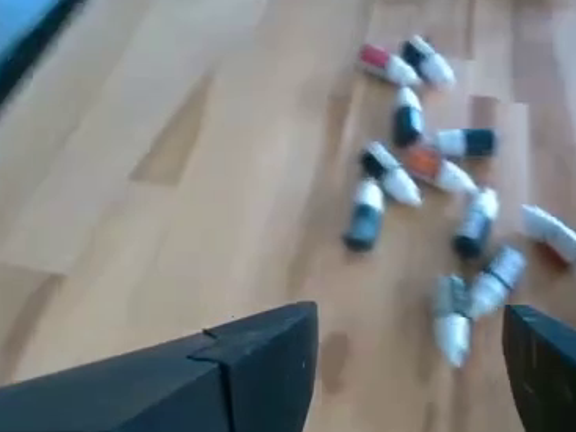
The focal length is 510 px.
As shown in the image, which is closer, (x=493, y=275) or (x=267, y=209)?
(x=493, y=275)

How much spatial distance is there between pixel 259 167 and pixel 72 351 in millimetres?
150

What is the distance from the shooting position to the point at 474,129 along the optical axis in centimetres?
32.9

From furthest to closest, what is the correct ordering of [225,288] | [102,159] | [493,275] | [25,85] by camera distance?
[25,85] > [102,159] > [225,288] > [493,275]

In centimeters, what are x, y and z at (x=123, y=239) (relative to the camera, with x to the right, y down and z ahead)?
(-9.4, 1.4, 31.4)

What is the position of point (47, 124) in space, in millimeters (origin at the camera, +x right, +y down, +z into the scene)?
(-156, -60, 367)

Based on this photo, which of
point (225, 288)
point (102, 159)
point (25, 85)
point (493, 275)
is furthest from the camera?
point (25, 85)

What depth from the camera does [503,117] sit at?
0.358 meters

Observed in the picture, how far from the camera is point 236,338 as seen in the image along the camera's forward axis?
8.3 centimetres

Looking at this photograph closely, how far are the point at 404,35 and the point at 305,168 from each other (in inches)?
6.35

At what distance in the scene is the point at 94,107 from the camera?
37.5 centimetres

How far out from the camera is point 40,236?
318mm

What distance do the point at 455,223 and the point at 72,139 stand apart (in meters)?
0.256

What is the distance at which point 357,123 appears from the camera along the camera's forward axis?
359mm

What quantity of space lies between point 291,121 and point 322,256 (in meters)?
0.110

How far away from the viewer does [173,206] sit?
326 millimetres

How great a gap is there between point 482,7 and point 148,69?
0.932 feet

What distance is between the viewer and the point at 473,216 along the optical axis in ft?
0.957

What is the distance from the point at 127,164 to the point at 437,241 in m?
0.203

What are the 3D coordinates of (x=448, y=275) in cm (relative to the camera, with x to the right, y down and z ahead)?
(9.5, 3.5, 28.9)

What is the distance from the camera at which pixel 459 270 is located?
290 millimetres

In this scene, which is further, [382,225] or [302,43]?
[302,43]

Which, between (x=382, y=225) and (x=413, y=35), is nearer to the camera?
(x=382, y=225)
